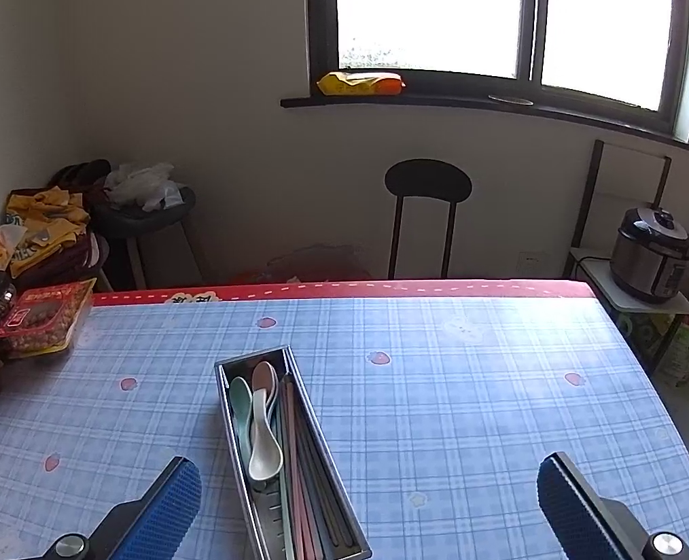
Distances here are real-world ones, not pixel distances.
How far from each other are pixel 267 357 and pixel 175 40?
111.2cm

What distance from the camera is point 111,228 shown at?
1.051m

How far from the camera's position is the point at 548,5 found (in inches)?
42.26

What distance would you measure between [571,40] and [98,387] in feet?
5.465

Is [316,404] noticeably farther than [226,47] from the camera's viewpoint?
No

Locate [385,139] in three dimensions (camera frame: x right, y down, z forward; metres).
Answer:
(0.123, -0.441, 1.256)

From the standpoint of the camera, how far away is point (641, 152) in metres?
1.207

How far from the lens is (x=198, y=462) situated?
0.416 metres

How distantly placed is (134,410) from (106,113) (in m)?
1.153

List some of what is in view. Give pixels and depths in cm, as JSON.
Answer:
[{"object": "rice cooker", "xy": [651, 253], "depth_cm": 103.6}, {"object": "green spoon", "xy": [238, 396], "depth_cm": 47.5}, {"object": "pink spoon", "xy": [266, 377], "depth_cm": 48.7}, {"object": "blue checked tablecloth", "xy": [471, 464], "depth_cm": 40.2}, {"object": "black stool", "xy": [427, 185], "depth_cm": 115.9}, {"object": "white spoon", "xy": [264, 437], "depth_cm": 41.3}]

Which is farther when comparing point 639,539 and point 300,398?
point 300,398

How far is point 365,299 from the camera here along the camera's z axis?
0.661 meters

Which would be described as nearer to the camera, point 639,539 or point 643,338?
point 639,539

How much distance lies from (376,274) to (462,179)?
51.7 cm

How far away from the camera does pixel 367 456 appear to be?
42.1 centimetres

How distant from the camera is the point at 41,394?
0.502 metres

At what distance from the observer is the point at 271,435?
0.411 m

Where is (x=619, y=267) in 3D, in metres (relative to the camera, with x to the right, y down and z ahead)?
(0.913, -0.072, 1.186)
